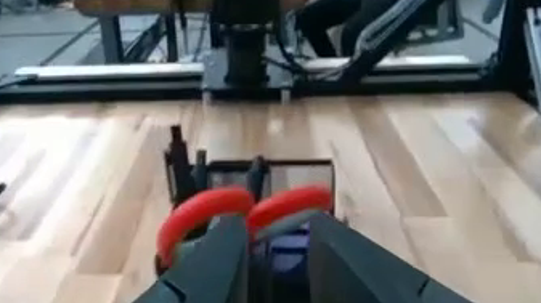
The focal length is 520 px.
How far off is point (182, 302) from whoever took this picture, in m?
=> Approximately 0.067 m
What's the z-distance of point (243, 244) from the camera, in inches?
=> Approximately 3.5 in
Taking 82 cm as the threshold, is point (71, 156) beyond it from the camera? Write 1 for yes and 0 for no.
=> 0
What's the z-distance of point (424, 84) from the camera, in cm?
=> Approximately 74.0 cm
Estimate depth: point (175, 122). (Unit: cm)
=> Approximately 66.7 cm
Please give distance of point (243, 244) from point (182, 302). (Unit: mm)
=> Approximately 24 mm
